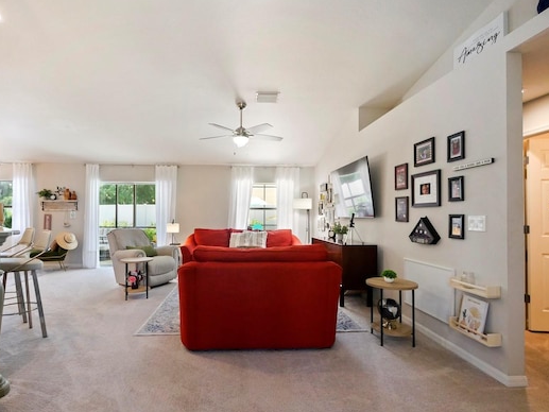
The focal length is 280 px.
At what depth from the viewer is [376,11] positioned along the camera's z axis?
2850 millimetres

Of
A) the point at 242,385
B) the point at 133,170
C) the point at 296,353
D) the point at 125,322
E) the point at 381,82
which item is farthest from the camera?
the point at 133,170

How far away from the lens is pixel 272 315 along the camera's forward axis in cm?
246

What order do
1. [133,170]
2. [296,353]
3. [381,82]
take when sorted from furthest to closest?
[133,170], [381,82], [296,353]

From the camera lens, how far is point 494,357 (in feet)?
7.35

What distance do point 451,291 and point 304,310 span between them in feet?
4.36

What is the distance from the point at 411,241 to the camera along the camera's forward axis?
10.7 ft

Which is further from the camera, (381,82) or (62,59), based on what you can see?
(381,82)

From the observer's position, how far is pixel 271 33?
3.02 metres

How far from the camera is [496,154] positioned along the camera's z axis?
2284 mm

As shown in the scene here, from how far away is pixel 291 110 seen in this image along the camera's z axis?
15.2 ft

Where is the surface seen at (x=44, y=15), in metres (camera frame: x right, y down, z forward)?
(-2.24, -1.85, 2.61)

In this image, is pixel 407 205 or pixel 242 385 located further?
pixel 407 205

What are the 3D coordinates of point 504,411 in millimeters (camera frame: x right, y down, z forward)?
(1397, 1262, 1829)

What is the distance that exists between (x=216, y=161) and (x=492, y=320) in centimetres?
559

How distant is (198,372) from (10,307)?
3.12 meters

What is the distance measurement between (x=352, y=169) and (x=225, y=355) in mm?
3158

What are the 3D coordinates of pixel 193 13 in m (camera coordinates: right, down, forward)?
(-0.79, -1.85, 2.72)

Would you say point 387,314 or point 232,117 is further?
point 232,117

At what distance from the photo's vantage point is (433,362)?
2.40 metres

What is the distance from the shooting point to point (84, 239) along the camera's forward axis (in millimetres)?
6131

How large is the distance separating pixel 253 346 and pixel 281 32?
123 inches

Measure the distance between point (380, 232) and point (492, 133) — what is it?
71.7 inches
